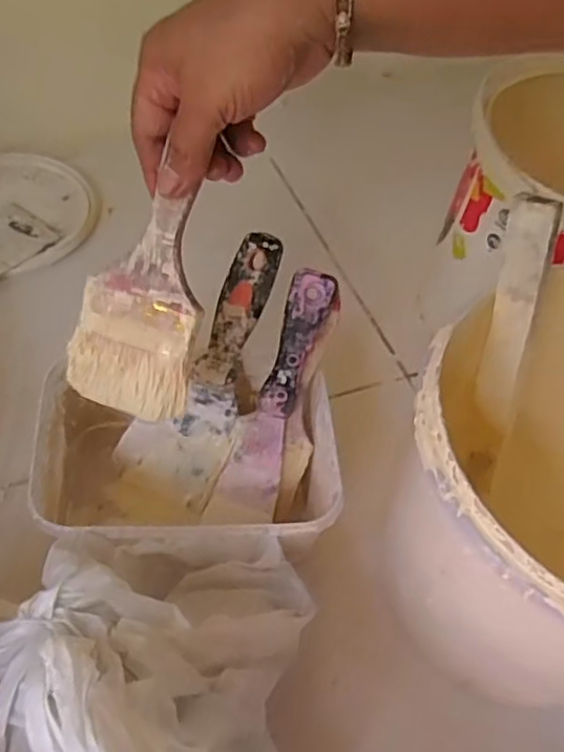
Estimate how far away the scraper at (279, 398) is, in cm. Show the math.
Opposite edges: (332, 276), (239, 523)
Physical size ≈ 17.4 cm
Size in pixels = sqrt((332 - 239)^2 + (523 - 276)^2) = 264 px
Focal length ≈ 680 px
Distance from the camera = focal length * physical size / size in pixels = 680 * 17.4 / 264 = 44.8 cm
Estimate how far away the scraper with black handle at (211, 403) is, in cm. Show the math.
Opposite edges: (281, 242), (145, 482)
Physical size ≈ 19.0 cm
Size in pixels = sqrt((281 - 145)^2 + (482 - 242)^2) = 276 px
Distance from the camera = focal length * physical size / size in pixels = 680 * 19.0 / 276 = 46.8 cm
